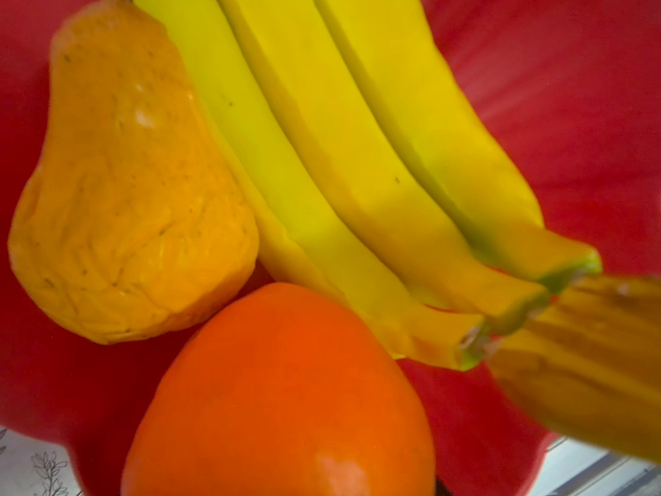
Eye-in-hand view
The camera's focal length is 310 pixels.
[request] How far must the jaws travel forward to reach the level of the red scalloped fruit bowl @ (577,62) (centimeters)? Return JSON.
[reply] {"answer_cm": 6.4}
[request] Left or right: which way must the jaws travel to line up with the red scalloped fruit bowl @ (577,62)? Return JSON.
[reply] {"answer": "right"}
